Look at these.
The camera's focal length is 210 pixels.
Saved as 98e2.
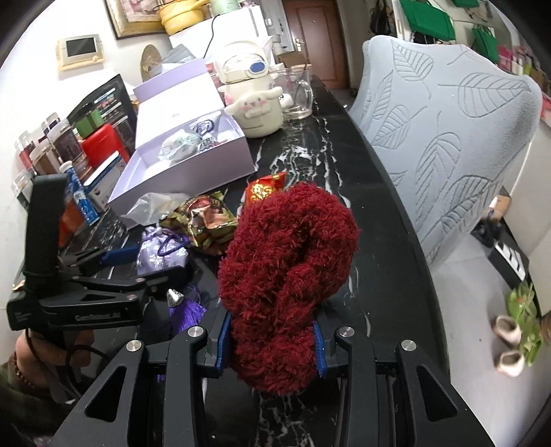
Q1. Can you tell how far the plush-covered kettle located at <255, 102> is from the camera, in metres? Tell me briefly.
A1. Roughly 0.294 meters.

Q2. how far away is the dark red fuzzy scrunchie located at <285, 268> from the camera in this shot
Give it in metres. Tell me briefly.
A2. Looks like 0.087 meters.

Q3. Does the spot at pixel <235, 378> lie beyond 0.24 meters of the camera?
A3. no

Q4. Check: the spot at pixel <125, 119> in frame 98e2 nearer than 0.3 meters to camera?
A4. no

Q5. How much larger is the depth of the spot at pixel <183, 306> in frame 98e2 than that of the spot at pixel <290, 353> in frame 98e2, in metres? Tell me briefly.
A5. Around 0.093 meters deeper.

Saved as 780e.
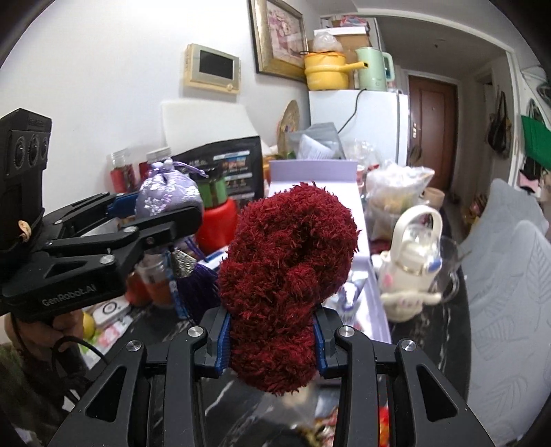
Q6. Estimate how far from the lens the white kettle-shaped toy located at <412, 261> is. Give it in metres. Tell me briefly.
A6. About 0.247 meters from the camera.

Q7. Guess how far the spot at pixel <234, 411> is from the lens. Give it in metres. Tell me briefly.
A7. 0.213 meters from the camera.

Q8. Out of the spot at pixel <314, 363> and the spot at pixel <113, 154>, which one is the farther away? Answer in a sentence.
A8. The spot at pixel <113, 154> is deeper.

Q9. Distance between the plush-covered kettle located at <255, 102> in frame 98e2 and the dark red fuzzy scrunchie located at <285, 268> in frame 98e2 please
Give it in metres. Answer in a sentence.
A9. They're about 0.308 meters apart.

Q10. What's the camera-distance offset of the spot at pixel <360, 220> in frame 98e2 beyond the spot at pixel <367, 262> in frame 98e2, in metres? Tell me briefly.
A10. 0.031 meters.

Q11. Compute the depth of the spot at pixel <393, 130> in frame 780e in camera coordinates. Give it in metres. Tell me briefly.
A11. Roughly 0.794 meters.

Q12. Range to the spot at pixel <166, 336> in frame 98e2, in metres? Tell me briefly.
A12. Approximately 0.161 meters.

